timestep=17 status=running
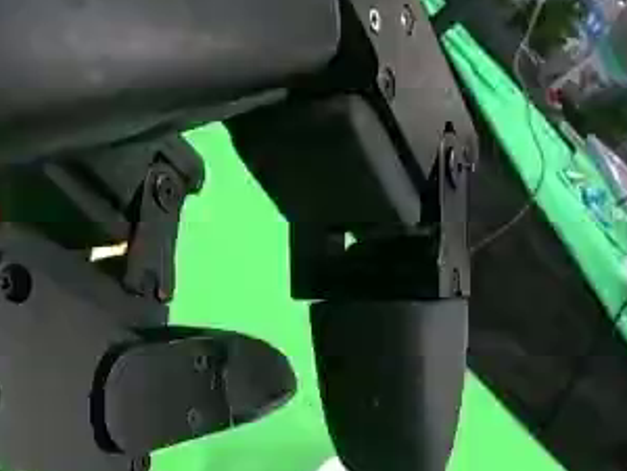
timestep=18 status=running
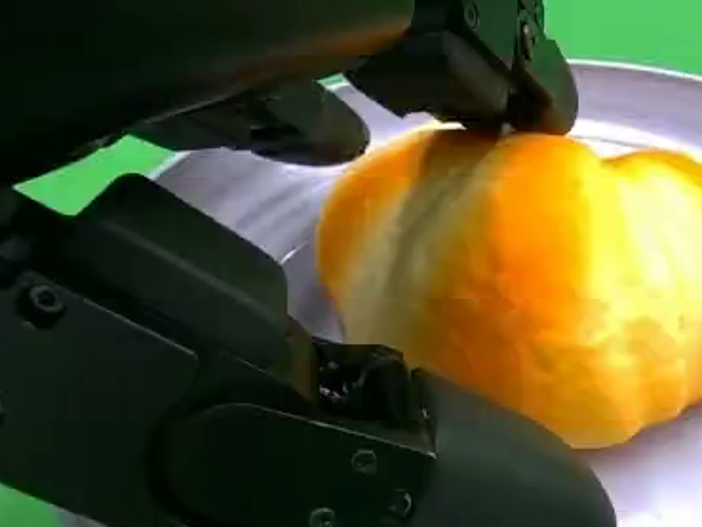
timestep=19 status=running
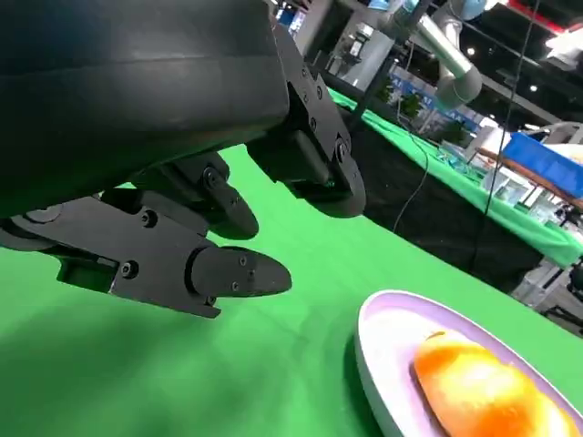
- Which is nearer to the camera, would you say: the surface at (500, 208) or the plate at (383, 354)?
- The plate at (383, 354).
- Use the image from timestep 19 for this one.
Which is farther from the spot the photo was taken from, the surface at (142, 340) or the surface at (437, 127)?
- The surface at (437, 127).
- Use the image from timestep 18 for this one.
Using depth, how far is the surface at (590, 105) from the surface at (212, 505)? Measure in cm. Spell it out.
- Eighteen centimetres.
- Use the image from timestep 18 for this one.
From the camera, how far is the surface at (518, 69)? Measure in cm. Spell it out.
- Thirteen centimetres.
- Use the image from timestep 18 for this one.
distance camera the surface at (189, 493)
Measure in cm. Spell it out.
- Eight centimetres.
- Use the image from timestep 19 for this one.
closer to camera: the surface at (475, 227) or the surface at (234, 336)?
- The surface at (234, 336).
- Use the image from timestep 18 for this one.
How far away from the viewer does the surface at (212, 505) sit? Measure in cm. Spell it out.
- Eight centimetres.
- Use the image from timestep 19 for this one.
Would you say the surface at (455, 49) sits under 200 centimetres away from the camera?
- Yep.
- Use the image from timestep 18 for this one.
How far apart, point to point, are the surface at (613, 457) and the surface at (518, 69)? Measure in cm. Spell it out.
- Eight centimetres.
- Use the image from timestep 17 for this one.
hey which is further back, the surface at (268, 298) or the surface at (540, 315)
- The surface at (540, 315).
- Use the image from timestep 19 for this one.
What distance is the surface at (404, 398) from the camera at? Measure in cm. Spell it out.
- Twenty-two centimetres.
